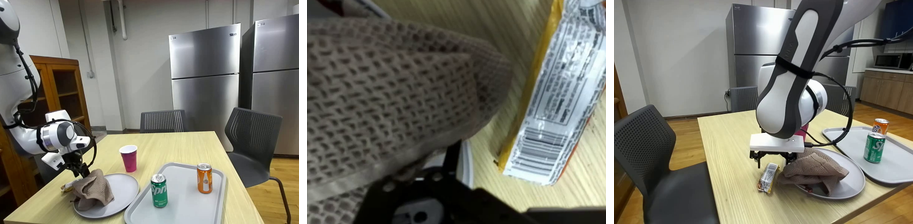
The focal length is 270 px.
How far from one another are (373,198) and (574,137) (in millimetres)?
109

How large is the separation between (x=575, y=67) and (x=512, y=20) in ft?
0.146

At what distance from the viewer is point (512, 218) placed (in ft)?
0.263

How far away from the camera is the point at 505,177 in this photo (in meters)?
0.200

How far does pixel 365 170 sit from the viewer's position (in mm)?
117

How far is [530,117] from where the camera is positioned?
0.146 metres

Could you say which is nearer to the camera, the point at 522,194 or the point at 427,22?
the point at 427,22

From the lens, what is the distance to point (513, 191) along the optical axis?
8.09 inches

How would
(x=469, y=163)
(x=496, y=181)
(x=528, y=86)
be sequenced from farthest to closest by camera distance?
(x=496, y=181), (x=469, y=163), (x=528, y=86)

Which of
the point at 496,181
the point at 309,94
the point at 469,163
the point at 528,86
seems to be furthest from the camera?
the point at 496,181

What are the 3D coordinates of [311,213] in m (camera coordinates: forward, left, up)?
(0.114, 0.057, -0.040)

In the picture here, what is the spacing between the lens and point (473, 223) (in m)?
0.086

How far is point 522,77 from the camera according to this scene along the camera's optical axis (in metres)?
0.164

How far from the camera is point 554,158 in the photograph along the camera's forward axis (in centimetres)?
15.7

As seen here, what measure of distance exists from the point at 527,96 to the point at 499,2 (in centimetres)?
5.3

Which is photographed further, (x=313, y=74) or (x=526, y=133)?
(x=526, y=133)

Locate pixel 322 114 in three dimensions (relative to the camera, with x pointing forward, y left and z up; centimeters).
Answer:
(10.8, 4.9, -0.1)

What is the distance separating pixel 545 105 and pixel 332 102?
3.90 inches

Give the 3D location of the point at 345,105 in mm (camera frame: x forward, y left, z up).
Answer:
(110, 42, 2)

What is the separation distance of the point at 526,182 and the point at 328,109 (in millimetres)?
147

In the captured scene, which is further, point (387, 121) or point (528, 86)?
point (528, 86)

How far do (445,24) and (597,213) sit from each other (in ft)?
0.393

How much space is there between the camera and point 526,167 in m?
0.163
